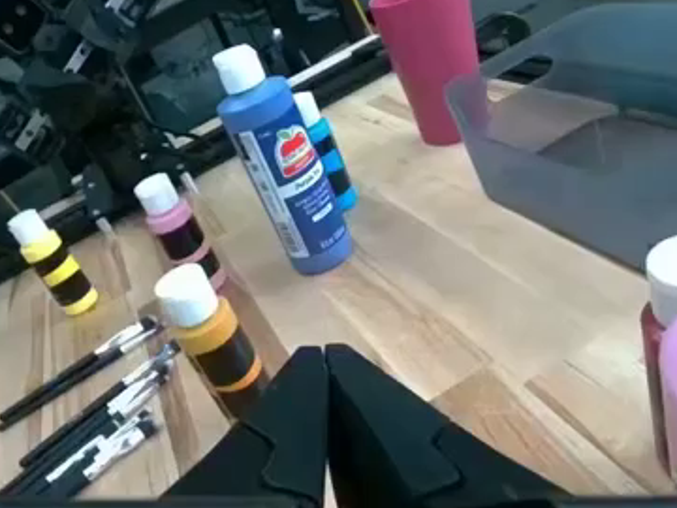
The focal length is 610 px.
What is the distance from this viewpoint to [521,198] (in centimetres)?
42.7

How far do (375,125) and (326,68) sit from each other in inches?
8.09

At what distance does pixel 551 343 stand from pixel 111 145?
0.505m

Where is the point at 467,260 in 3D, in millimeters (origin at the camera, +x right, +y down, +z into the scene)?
(82, 5, 405)

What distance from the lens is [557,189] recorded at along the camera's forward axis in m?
0.382

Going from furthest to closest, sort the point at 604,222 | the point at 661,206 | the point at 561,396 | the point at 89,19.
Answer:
the point at 89,19 > the point at 604,222 > the point at 661,206 > the point at 561,396

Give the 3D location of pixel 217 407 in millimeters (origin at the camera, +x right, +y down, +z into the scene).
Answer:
(-75, 94, 367)

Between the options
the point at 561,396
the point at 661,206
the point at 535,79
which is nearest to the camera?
the point at 561,396

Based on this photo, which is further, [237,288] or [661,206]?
[237,288]

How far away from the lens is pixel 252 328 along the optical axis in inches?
16.68

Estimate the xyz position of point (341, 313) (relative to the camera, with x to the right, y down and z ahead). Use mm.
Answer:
(1, 39, 404)

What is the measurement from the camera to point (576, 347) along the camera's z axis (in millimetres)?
317

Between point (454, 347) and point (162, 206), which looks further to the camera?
point (162, 206)

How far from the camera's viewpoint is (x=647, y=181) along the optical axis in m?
0.315

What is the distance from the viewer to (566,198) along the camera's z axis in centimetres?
37.9

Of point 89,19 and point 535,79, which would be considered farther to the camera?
point 535,79

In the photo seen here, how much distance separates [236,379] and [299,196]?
0.145 meters

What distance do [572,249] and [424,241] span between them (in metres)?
0.099

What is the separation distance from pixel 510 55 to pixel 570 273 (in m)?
0.170

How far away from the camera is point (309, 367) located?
0.303ft

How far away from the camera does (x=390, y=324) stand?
14.93 inches

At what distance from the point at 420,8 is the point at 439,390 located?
0.978ft

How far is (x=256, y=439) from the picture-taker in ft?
0.223
